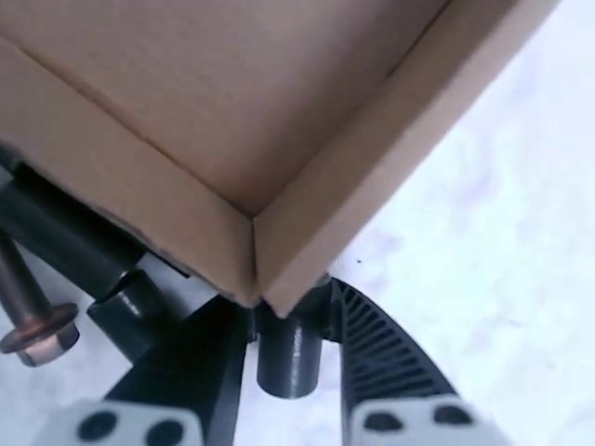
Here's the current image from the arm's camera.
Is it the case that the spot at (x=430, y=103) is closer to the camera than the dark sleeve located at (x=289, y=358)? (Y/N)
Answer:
Y
